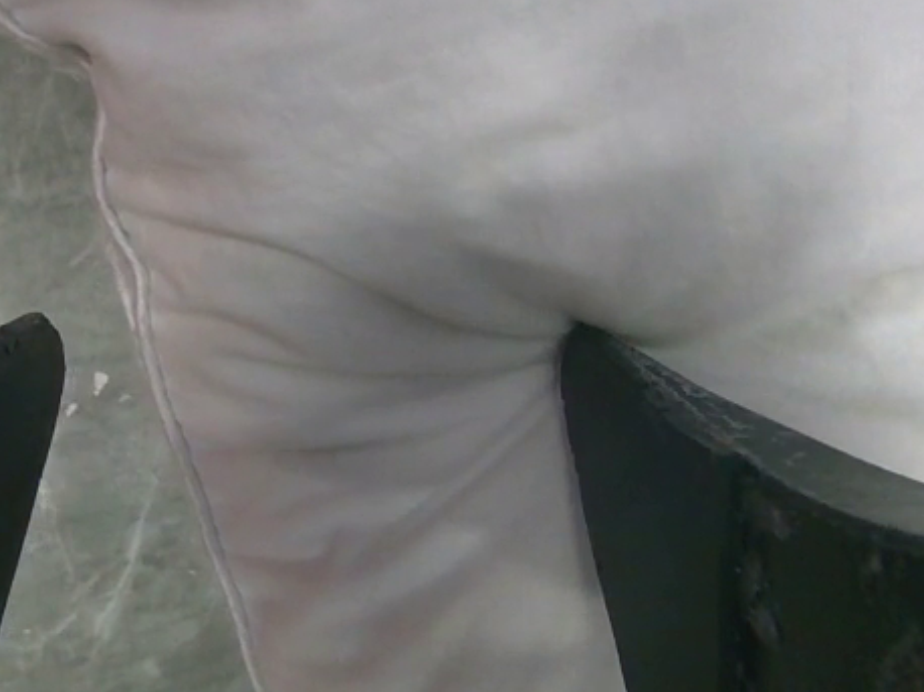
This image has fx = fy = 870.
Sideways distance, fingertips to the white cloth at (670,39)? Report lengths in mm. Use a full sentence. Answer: With respect to the gripper tips, the lateral displacement of the white cloth at (670,39) is 54 millimeters right.
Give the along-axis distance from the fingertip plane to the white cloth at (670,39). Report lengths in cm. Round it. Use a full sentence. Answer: The remaining forward travel before the fingers are even with the white cloth at (670,39) is 2 centimeters.
